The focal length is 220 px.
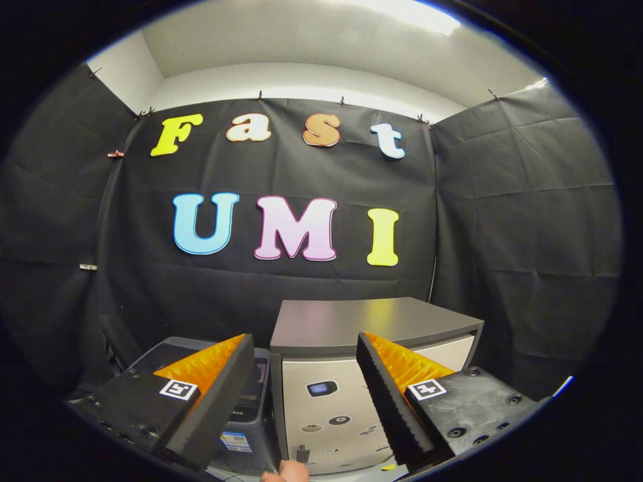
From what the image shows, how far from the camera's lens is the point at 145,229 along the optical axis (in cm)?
72.3

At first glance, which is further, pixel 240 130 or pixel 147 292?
pixel 240 130

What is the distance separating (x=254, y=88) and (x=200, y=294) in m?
1.22

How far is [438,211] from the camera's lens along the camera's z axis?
3.229 ft

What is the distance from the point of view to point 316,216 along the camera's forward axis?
0.86 m

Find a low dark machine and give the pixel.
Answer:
(250, 418)

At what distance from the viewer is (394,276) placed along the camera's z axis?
0.91 m

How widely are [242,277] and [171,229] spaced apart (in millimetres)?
384

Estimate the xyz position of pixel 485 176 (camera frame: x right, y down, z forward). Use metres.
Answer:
(0.740, -0.341, 0.743)

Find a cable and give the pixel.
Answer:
(229, 476)

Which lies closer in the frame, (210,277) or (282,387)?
(282,387)

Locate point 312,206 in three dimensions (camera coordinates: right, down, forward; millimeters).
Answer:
(-35, -158, 864)

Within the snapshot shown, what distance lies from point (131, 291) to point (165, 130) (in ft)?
3.04

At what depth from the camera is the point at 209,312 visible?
0.75m

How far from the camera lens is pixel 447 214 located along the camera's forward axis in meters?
0.95

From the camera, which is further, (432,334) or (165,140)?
(165,140)

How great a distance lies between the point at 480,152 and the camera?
741 mm

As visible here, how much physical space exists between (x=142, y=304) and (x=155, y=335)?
0.17 meters

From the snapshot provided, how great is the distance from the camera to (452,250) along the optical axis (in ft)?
3.04
